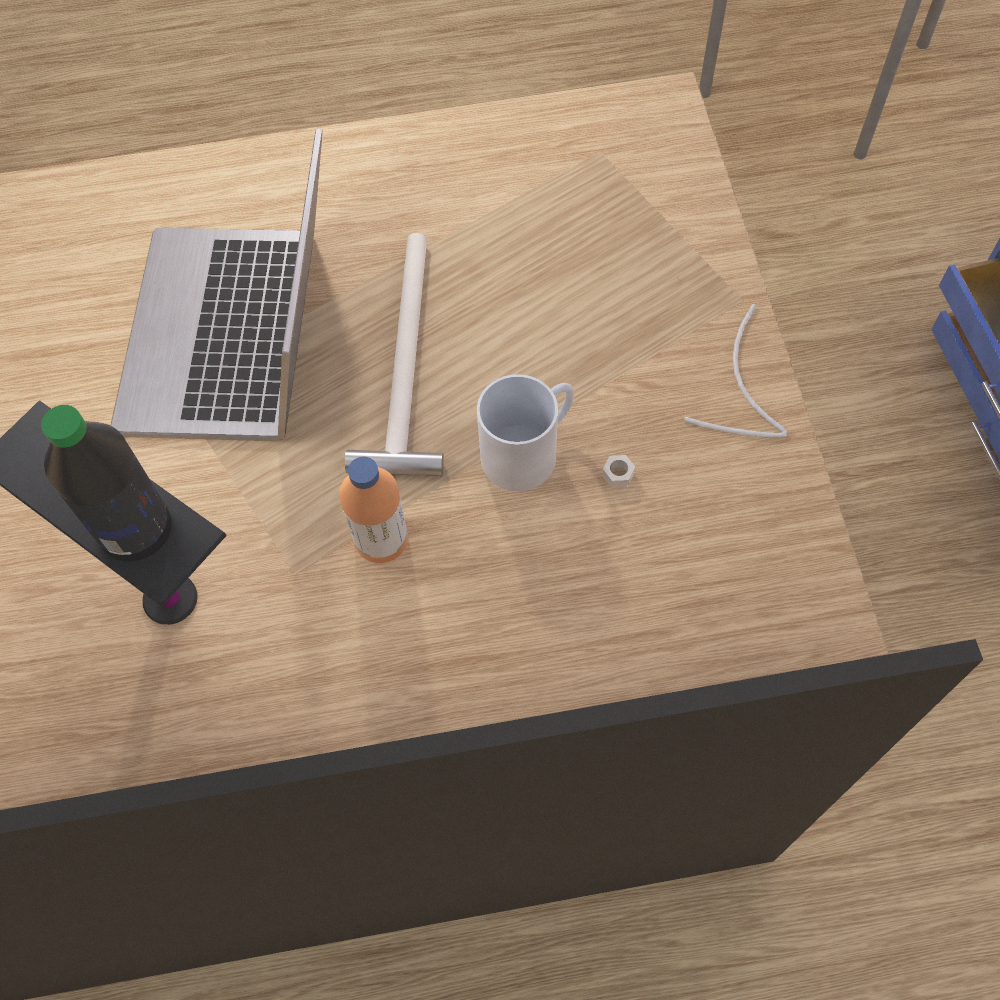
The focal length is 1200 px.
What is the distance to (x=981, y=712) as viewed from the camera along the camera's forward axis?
2.093 metres

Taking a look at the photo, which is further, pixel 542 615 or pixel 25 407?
pixel 25 407

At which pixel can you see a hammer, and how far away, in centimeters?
[405, 378], 140.7 centimeters

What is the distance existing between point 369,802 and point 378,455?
1.317 feet

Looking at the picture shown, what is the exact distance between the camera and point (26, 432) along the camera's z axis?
1.123 meters

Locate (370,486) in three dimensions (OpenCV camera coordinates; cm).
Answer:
(-13.0, -1.4, 120.0)

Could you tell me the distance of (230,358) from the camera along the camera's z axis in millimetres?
1439

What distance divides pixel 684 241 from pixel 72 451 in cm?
87.0

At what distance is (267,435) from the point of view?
1.392m

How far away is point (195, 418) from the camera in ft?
4.607

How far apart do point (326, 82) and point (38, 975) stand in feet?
6.516

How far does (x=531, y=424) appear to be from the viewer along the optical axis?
1392mm

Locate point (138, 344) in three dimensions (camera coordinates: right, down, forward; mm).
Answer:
(-438, -188, 1452)

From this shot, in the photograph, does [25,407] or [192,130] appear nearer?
[25,407]

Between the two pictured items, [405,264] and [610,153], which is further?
[610,153]

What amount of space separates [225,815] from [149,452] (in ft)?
1.590

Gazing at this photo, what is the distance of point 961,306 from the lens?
7.283 ft

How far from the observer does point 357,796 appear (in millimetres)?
1118

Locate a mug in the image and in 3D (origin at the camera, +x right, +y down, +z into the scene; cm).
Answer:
(520, 421), at (2.4, -9.1, 139.1)
